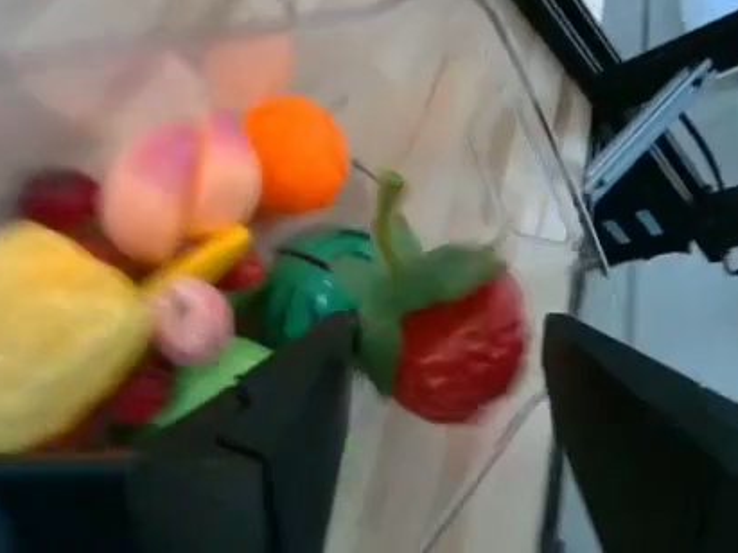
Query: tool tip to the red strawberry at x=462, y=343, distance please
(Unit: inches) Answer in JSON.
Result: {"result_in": 0.3}
